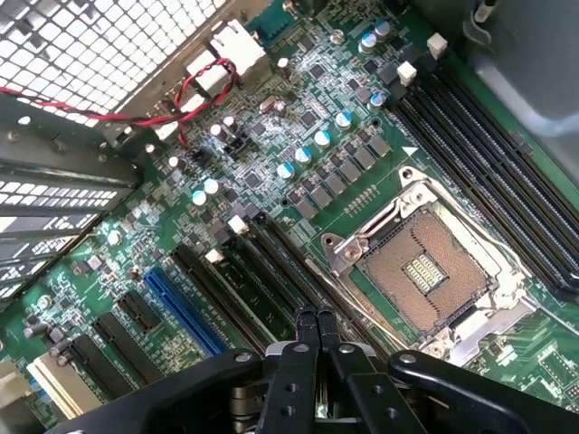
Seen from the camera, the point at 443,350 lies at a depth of 19.1 cm.
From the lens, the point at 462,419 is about 8.7 cm away.
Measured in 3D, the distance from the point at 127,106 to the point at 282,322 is 13.5 cm.
